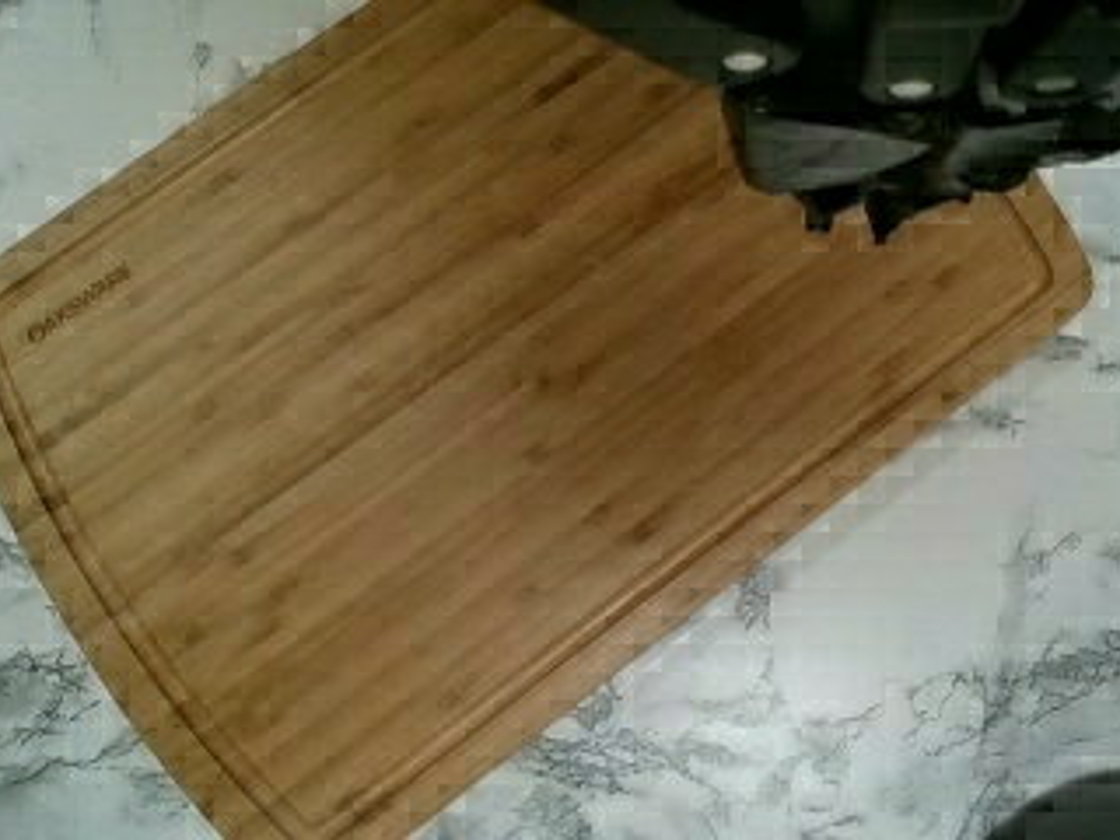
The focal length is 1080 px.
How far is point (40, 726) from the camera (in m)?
0.415
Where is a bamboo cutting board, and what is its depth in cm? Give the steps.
Position in the image: (484, 404)
Opposite edges: (283, 65), (703, 603)
Apparent span = √((703 - 283)² + (603 - 65)²) = 683 px
Actual span ≈ 29.4 cm
Depth = focal length · actual span / apparent span = 1080 · 29.4 / 683 = 46.5 cm
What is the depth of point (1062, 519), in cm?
42.8
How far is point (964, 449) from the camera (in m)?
0.436
